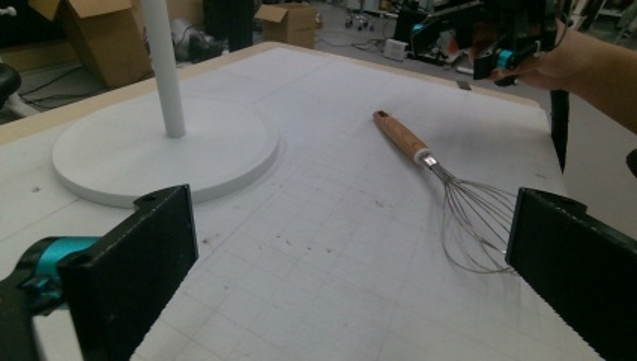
Query: Checking: how far is the whisk seen at (403,136) from my camera right now? Give it in cm. No need to be exact.
Result: ~36 cm.
Query: Please compare the surface at (458,100) and the surface at (472,169) and say which is nearer to the camera.
Result: The surface at (472,169).
Query: Identify the one closer to the camera: the surface at (476,220) or the surface at (434,107).
Result: The surface at (476,220).
